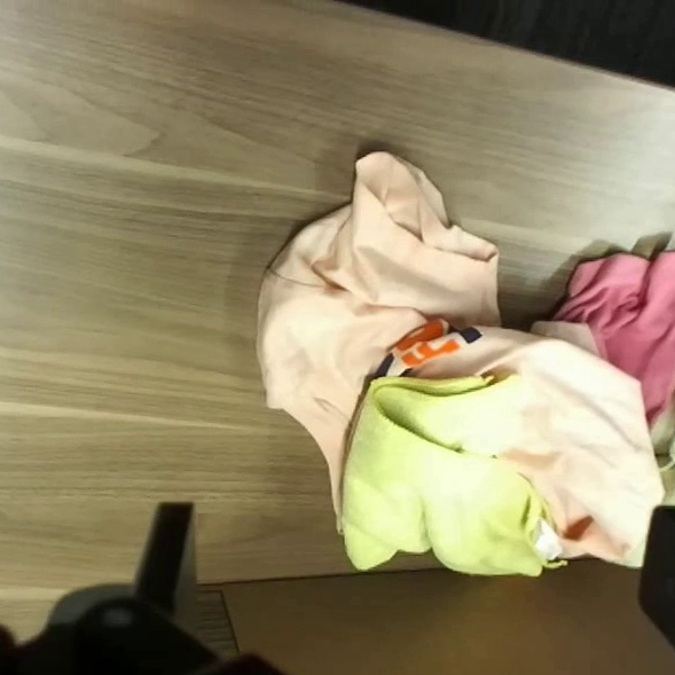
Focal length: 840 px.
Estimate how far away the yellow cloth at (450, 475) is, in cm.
61.6
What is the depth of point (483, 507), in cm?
61.9
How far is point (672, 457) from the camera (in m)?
0.640
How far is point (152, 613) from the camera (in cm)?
11.8
